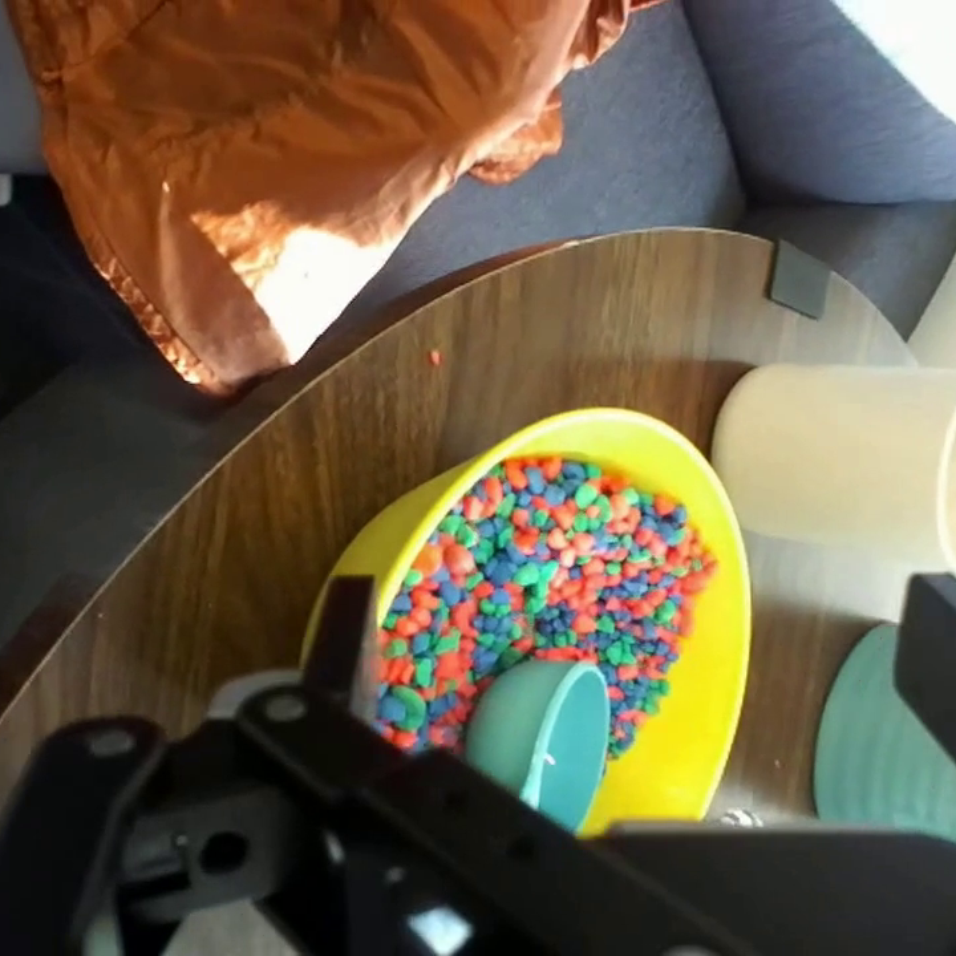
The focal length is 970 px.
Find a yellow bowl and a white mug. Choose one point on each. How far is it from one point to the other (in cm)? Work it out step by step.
Yellow bowl: pixel (664, 774), depth ~ 36.6 cm
White mug: pixel (859, 453), depth ~ 38.5 cm
Gap in the image plane ~ 14.6 cm
Depth gap = 38.5 - 36.6 = 1.9 cm
Straight-line distance = sqrt(gap in the image plane**2 + depth gap**2) = sqrt(14.6**2 + 1.9**2) = 14.7 cm
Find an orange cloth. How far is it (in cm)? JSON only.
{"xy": [263, 124], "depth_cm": 64.5}
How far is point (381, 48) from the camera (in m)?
0.64
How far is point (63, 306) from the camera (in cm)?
119.3
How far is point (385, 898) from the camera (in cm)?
9.6
